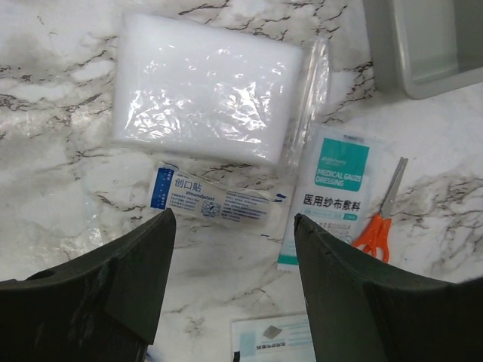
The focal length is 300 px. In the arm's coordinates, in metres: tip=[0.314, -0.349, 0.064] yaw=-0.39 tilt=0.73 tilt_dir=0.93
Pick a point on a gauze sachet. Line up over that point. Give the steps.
Gauze sachet: at (341, 162)
Spot straight below the gripper: (221, 205)
Gap right in the image ≈ 0.083 m
Gap up in the image ≈ 0.023 m
Image right, in the arm's axes = (cos(yaw), sin(yaw)) = (cos(-0.39), sin(-0.39)) = (0.925, -0.380)
Image up, in the arm's axes = (-sin(yaw), cos(yaw)) = (0.380, 0.925)
Move = gap right × image right + gap up × image up = 0.083 × (0.925, -0.380) + 0.023 × (0.380, 0.925) = (0.086, -0.010) m
Target = tip + move = (0.314, -0.349) + (0.086, -0.010) = (0.400, -0.359) m
Length of the move = √(0.086² + (-0.010)²) = 0.087 m
Lined up to begin with (within 0.02 m)? 0.087 ≥ 0.02, so no
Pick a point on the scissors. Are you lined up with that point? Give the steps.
Scissors: at (374, 235)
Spot straight below the gripper: (221, 205)
Gap right in the image ≈ 0.115 m
Gap up in the image ≈ -0.032 m
Image right, in the arm's axes = (cos(yaw), sin(yaw)) = (cos(-0.39), sin(-0.39)) = (0.925, -0.380)
Image up, in the arm's axes = (-sin(yaw), cos(yaw)) = (0.380, 0.925)
Move = gap right × image right + gap up × image up = 0.115 × (0.925, -0.380) + (-0.032) × (0.380, 0.925) = (0.094, -0.073) m
Target = tip + move = (0.314, -0.349) + (0.094, -0.073) = (0.408, -0.422) m
Length of the move = √(0.094² + (-0.073)²) = 0.119 m
Lined up (within 0.02 m)? 0.119 ≥ 0.02, so no
